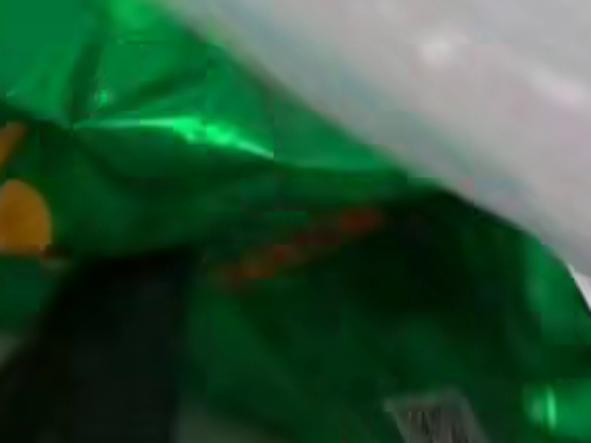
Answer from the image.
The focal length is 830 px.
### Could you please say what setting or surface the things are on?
The view is too close and blurry to show the setting or any supporting surface clearly.

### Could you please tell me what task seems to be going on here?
Possibly handling packaged items

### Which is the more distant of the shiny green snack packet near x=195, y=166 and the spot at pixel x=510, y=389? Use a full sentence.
Between the spot at pixel x=510, y=389 and the shiny green snack packet near x=195, y=166, the one that lies farther from the camera is the spot at pixel x=510, y=389.

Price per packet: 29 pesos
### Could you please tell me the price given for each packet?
The price given is 29 pesos per packet.

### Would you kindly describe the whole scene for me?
This is a blurry close-up filled mostly with shiny, crinkled green material that looks like packaging, with some orange markings on it. A smooth, pale greyish-white shape crosses the upper right, and a small patch that looks like a barcode is near the bottom. The middle and lower left are quite dark.

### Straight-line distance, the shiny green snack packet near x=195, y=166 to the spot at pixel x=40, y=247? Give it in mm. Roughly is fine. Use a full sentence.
Between the shiny green snack packet near x=195, y=166 and the spot at pixel x=40, y=247, the distance is 20 millimeters.

